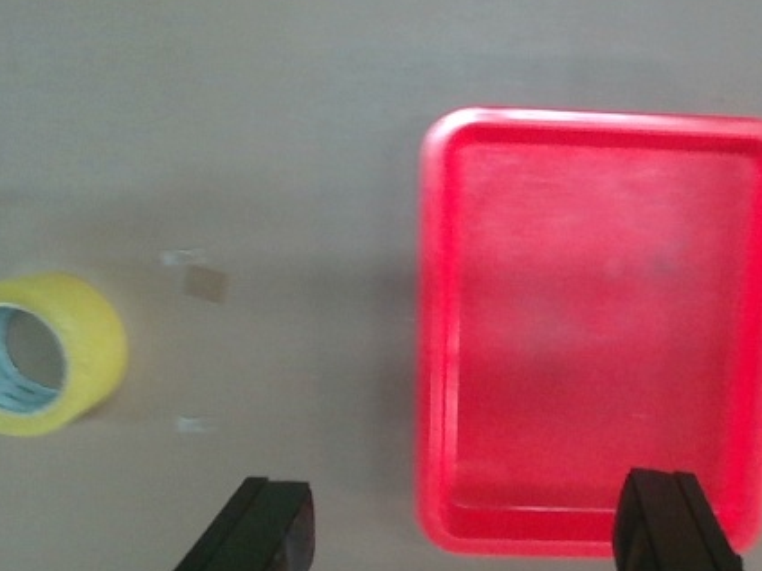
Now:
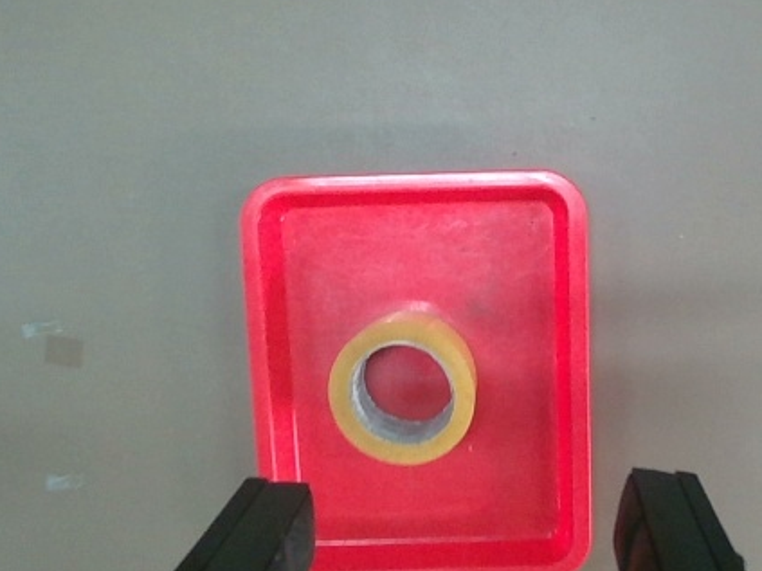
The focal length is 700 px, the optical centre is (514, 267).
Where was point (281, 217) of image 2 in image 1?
[459, 151]
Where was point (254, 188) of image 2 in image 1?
[439, 116]
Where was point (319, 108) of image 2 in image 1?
[512, 33]
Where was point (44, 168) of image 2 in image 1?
[199, 79]
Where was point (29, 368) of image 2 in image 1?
[167, 300]
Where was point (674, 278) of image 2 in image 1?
out of view
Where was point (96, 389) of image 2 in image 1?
[238, 328]
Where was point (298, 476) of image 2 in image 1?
[453, 435]
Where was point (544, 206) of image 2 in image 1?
[747, 159]
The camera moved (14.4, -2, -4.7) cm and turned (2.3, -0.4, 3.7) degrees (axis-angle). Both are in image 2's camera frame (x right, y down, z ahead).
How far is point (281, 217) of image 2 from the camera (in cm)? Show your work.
Same point in image 1: (459, 151)
Lens distortion: small
Corrected for the turn = (459, 151) rotated by (-2.3, 0.4, -3.7) degrees = (458, 183)
Shift in x = 458 − 281 = 177 px
Pixels from centre = 458 − 514 = -56 px
Depth = (focal length × move right − pixels from centre × move ahead) / shift = (700 × 14.4 − (-56) × (-4.7)) / 177 = (10080 − 263.2) / 177 = 9816.8 / 177 = 55.5 cm
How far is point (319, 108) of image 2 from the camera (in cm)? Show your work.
Same point in image 1: (512, 33)
Lens distortion: small
Corrected for the turn = (512, 33) rotated by (-2.3, 0.4, -3.7) degrees = (503, 64)
Shift in x = 503 − 319 = 184 px
Pixels from centre = 503 − 514 = -11 px
Depth = (focal length × move right − pixels from centre × move ahead) / shift = (700 × 14.4 − (-11) × (-4.7)) / 184 = (10080 − 51.7) / 184 = 10028.3 / 184 = 54.5 cm
